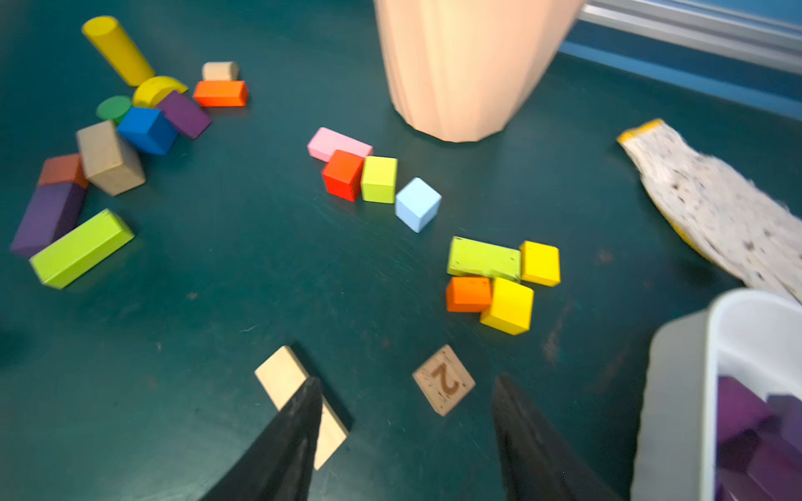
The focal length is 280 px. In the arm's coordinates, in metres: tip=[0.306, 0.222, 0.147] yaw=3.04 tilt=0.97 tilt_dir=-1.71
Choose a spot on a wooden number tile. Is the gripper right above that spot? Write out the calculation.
Wooden number tile: pixel (444, 378)
Going straight down, the gripper lands at: (392, 400)
Error right in the picture ≈ 0.034 m
Error up in the picture ≈ 0.012 m
Picture right, in the arm's axes = (cos(yaw), sin(yaw)) = (cos(3.04), sin(3.04)) = (-0.995, 0.101)
Picture up, in the arm's axes = (-sin(yaw), cos(yaw)) = (-0.101, -0.995)
Move = error right · picture right + error up · picture up = 0.034 · (-0.995, 0.101) + 0.012 · (-0.101, -0.995) = (-0.035, -0.009) m
New position = tip + move = (0.306, 0.222) + (-0.035, -0.009) = (0.271, 0.213) m
Distance to move = √((-0.035)² + (-0.009)²) = 0.036 m
Lined up (within 0.02 m)? 0.036 ≥ 0.02, so no
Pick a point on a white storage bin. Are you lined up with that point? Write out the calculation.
White storage bin: pixel (676, 390)
Going straight down, the gripper lands at: (392, 400)
Error right in the picture ≈ 0.186 m
Error up in the picture ≈ 0.006 m
Picture right, in the arm's axes = (cos(yaw), sin(yaw)) = (cos(3.04), sin(3.04)) = (-0.995, 0.101)
Picture up, in the arm's axes = (-sin(yaw), cos(yaw)) = (-0.101, -0.995)
Move = error right · picture right + error up · picture up = 0.186 · (-0.995, 0.101) + 0.006 · (-0.101, -0.995) = (-0.186, 0.013) m
New position = tip + move = (0.306, 0.222) + (-0.186, 0.013) = (0.120, 0.235) m
Distance to move = √((-0.186)² + 0.013²) = 0.186 m
Lined up (within 0.02 m)? 0.186 ≥ 0.02, so no
